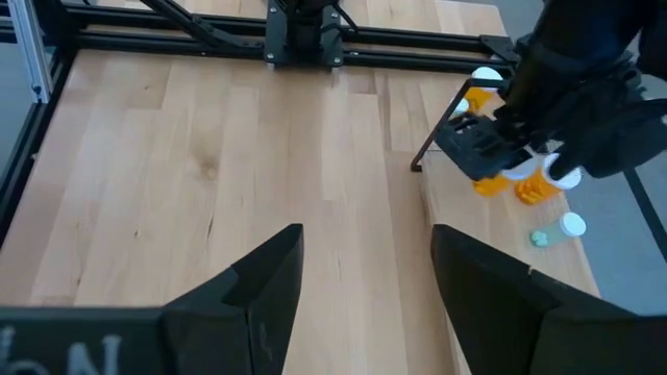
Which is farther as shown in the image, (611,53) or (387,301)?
(387,301)

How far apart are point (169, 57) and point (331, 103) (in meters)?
0.27

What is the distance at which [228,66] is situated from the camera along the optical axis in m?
0.55

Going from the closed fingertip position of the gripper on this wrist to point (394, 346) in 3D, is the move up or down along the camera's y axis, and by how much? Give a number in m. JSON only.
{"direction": "down", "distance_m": 0.175}

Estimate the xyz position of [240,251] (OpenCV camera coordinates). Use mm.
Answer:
(-116, 87, 421)

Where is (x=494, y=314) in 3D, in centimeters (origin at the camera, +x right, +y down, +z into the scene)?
(3.5, 2.9, 7.3)

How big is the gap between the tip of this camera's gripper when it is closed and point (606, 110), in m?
0.22

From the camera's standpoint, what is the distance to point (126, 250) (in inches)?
15.93

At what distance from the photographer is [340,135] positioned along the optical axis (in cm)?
51.4

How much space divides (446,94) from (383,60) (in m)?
0.12

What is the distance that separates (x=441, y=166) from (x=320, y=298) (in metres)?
0.23

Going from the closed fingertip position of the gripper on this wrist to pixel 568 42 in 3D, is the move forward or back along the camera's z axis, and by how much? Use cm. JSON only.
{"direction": "forward", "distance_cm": 10.9}

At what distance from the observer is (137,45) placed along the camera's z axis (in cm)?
52.5

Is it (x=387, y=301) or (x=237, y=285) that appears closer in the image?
(x=237, y=285)

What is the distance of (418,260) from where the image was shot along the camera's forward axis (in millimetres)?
443

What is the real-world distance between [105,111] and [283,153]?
26.5 centimetres

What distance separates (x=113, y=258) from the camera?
15.70 inches

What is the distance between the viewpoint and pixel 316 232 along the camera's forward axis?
17.45 inches

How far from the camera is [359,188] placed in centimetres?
48.0

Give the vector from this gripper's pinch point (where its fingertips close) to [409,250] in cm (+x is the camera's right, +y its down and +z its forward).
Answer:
(9.0, 7.2, 33.9)

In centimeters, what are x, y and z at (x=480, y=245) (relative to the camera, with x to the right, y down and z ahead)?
(4.0, 1.7, 9.0)

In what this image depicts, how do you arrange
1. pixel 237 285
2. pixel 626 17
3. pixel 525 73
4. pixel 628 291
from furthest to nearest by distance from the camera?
1. pixel 628 291
2. pixel 525 73
3. pixel 626 17
4. pixel 237 285

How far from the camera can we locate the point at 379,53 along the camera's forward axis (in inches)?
22.73

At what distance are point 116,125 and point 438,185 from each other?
17.96 inches

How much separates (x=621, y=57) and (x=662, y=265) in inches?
71.44

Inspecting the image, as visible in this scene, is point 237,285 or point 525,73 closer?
point 237,285

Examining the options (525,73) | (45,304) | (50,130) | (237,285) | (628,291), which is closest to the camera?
(237,285)
